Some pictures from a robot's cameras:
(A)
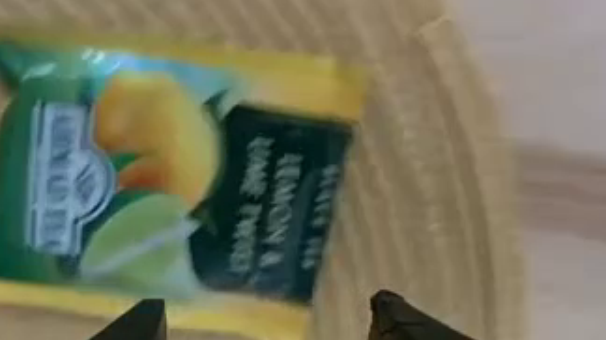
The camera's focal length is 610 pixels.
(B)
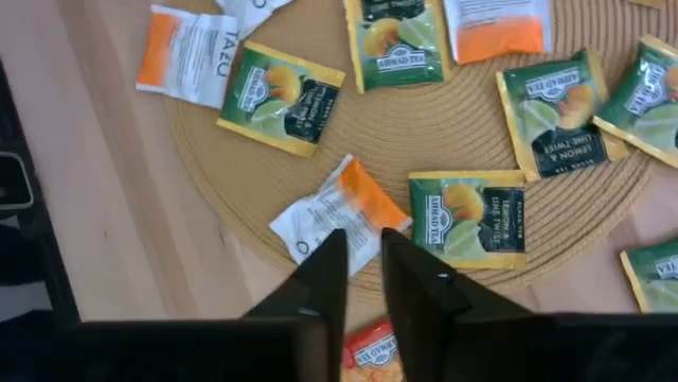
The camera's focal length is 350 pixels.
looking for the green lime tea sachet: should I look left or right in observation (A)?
left
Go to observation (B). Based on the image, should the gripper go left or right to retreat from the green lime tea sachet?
left
